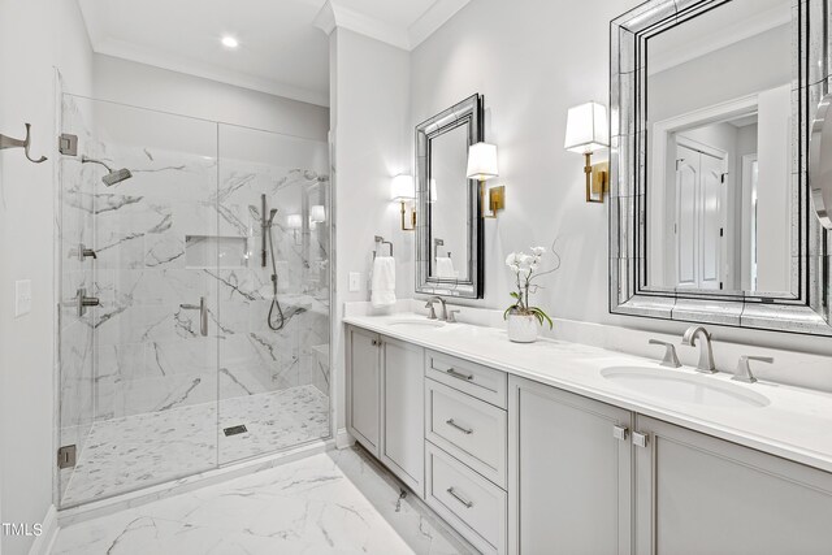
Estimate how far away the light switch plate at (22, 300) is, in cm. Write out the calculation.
Endpoints: (22, 279), (22, 315)
Physical span: about 12.8 cm
Span in the image = 315 - 279 = 36 px
Focal length: about 410 px
Depth = focal length * physical span / span in the image = 410 * 12.8 / 36 = 145.8 cm
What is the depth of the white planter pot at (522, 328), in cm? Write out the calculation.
Endpoints: (506, 328), (538, 328)
Physical span: about 14.4 cm
Span in the image = 538 - 506 = 32 px
Depth = focal length * physical span / span in the image = 410 * 14.4 / 32 = 184.5 cm
